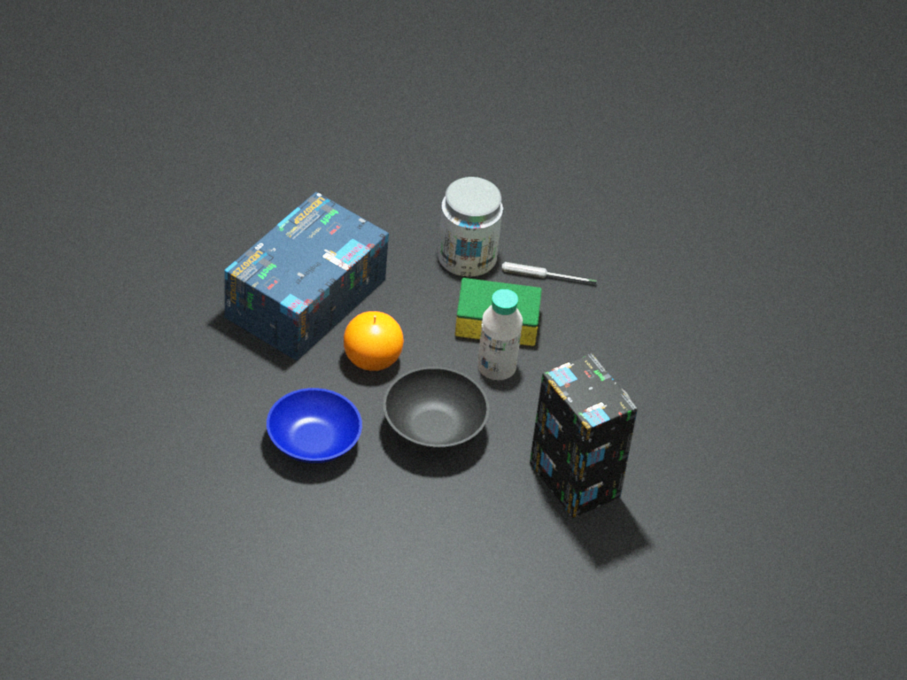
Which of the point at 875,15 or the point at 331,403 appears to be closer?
the point at 331,403

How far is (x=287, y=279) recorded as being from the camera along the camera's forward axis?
9.302 feet

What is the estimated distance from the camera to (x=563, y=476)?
8.880 feet

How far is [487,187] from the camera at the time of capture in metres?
2.929

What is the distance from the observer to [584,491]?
269.7 centimetres

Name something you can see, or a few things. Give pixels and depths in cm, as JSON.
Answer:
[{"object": "bottle", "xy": [500, 336], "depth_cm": 280.6}, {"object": "jar", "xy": [469, 227], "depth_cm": 290.6}]

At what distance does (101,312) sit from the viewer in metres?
2.892

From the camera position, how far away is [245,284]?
111.40 inches

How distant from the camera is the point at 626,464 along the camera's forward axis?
270.7 cm

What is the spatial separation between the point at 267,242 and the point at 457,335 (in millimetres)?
258

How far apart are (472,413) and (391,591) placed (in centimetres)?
27.0

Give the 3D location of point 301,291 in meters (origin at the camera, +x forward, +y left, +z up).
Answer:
(2.823, 0.181, 0.057)

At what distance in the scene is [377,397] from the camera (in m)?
2.829

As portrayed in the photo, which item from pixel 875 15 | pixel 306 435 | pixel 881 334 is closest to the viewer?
pixel 306 435

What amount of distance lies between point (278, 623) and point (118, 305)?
516 millimetres

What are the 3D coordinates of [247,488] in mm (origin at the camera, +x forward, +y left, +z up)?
(2722, 236, -170)

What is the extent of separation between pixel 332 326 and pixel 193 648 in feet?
1.637

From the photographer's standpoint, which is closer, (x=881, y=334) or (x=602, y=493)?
(x=602, y=493)
